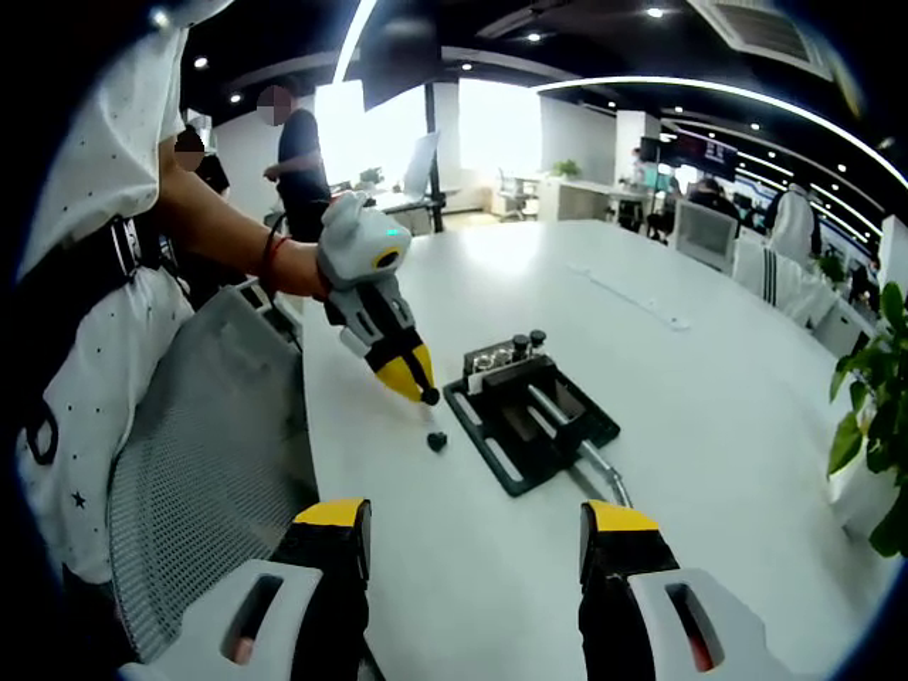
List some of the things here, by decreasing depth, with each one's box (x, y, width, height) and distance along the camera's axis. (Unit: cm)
1. green potted plant: [552, 159, 28, 20]; 378.4 cm
2. computer monitor: [644, 166, 27, 26]; 280.9 cm
3. computer monitor: [403, 132, 37, 65]; 95.9 cm
4. white plastic strip: [568, 265, 123, 67]; 47.0 cm

